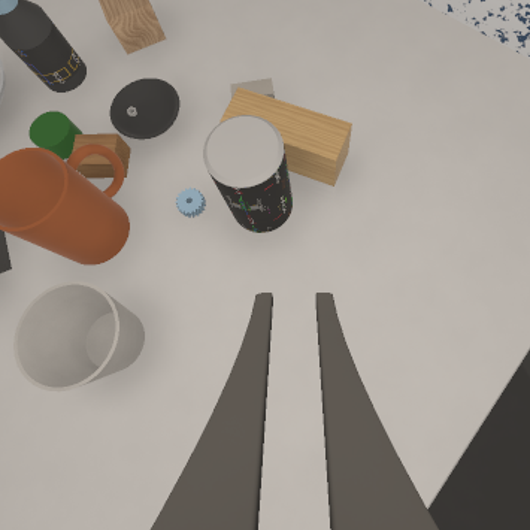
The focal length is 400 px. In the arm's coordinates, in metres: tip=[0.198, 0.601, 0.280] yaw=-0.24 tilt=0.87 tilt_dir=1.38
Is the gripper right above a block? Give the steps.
Block: pixel (300, 133)
Where the gripper would land if lowered vertically: (308, 337)
Error right in the picture ≈ -0.004 m
Error up in the picture ≈ 0.189 m
Picture right, in the arm's axes = (cos(yaw), sin(yaw)) = (cos(-0.24), sin(-0.24)) = (0.971, -0.238)
Picture up, in the arm's axes = (-sin(yaw), cos(yaw)) = (0.238, 0.971)
Move = error right × picture right + error up × picture up = -0.004 × (0.971, -0.238) + 0.189 × (0.238, 0.971) = (0.041, 0.184) m
Target = tip + move = (0.198, 0.601) + (0.041, 0.184) = (0.239, 0.785) m
Length of the move = √(0.041² + 0.184²) = 0.189 m
Lined up (within 0.02 m)? 0.189 ≥ 0.02, so no
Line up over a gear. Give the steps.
Gear: pixel (190, 202)
Where the gripper would land if lowered vertically: (308, 337)
Error right in the picture ≈ -0.128 m
Error up in the picture ≈ 0.145 m
Picture right, in the arm's axes = (cos(yaw), sin(yaw)) = (cos(-0.24), sin(-0.24)) = (0.971, -0.238)
Picture up, in the arm's axes = (-sin(yaw), cos(yaw)) = (0.238, 0.971)
Move = error right × picture right + error up × picture up = -0.128 × (0.971, -0.238) + 0.145 × (0.238, 0.971) = (-0.090, 0.171) m
Target = tip + move = (0.198, 0.601) + (-0.090, 0.171) = (0.108, 0.772) m
Length of the move = √((-0.090)² + 0.171²) = 0.193 m
Lined up before the move (within 0.02 m)? 0.193 ≥ 0.02, so no
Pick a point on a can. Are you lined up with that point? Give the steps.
Can: pixel (250, 172)
Where the gripper would land if lowered vertically: (308, 337)
Error right in the picture ≈ -0.041 m
Error up in the picture ≈ 0.118 m
Picture right, in the arm's axes = (cos(yaw), sin(yaw)) = (cos(-0.24), sin(-0.24)) = (0.971, -0.238)
Picture up, in the arm's axes = (-sin(yaw), cos(yaw)) = (0.238, 0.971)
Move = error right × picture right + error up × picture up = -0.041 × (0.971, -0.238) + 0.118 × (0.238, 0.971) = (-0.012, 0.124) m
Target = tip + move = (0.198, 0.601) + (-0.012, 0.124) = (0.186, 0.725) m
Length of the move = √((-0.012)² + 0.124²) = 0.125 m
Lined up (within 0.02 m)? 0.125 ≥ 0.02, so no
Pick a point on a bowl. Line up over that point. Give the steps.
Bowl: pixel (148, 106)
Where the gripper would land if lowered vertically: (308, 337)
Error right in the picture ≈ -0.187 m
Error up in the picture ≈ 0.269 m
Picture right, in the arm's axes = (cos(yaw), sin(yaw)) = (cos(-0.24), sin(-0.24)) = (0.971, -0.238)
Picture up, in the arm's axes = (-sin(yaw), cos(yaw)) = (0.238, 0.971)
Move = error right × picture right + error up × picture up = -0.187 × (0.971, -0.238) + 0.269 × (0.238, 0.971) = (-0.118, 0.306) m
Target = tip + move = (0.198, 0.601) + (-0.118, 0.306) = (0.080, 0.907) m
Length of the move = √((-0.118)² + 0.306²) = 0.328 m
Lined up before the move (within 0.02 m)? 0.328 ≥ 0.02, so no
